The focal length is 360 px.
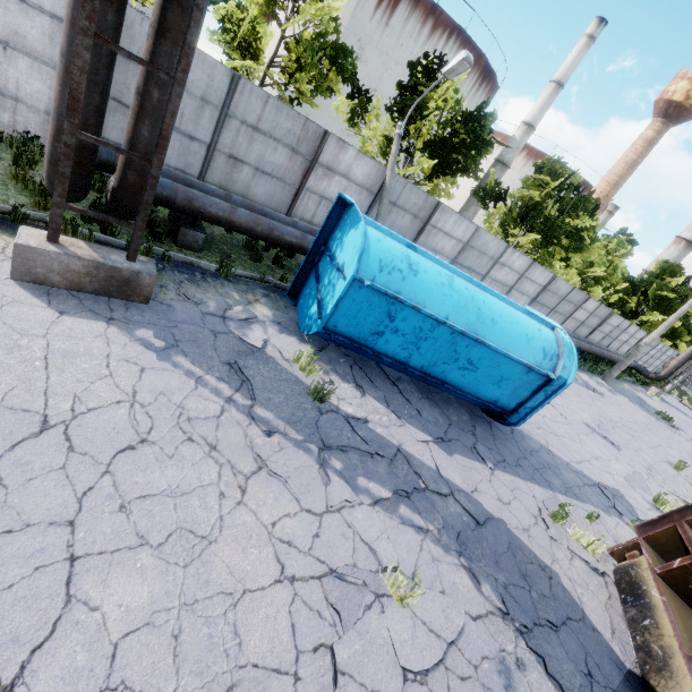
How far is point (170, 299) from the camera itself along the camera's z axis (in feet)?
21.5

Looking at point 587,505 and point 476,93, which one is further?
point 476,93

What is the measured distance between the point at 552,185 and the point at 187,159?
2018 cm

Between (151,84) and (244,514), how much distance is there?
575 centimetres

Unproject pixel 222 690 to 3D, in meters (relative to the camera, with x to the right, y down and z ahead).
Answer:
(-0.97, 2.71, 2.85)

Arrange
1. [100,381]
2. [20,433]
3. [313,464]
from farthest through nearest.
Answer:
[313,464], [100,381], [20,433]

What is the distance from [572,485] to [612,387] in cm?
1824

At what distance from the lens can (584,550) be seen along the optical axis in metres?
7.03

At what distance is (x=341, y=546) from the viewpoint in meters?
4.40

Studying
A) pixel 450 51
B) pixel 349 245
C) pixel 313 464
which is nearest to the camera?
pixel 313 464

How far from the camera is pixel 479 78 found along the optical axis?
254 feet

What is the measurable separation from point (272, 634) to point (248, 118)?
1112cm

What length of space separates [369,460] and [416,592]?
6.65 feet

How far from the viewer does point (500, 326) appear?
25.2ft

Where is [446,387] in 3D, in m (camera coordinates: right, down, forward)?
(2.25, 0.94, 8.18)

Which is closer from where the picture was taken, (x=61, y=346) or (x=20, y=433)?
(x=20, y=433)

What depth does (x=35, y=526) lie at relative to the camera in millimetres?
3036

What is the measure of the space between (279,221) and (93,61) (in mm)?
5685

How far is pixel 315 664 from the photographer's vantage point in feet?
10.9

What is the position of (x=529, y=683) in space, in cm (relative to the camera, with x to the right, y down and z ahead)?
(212, 391, 427)

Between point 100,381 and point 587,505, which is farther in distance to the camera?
point 587,505

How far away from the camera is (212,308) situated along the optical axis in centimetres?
702

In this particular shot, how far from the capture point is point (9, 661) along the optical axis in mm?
2409
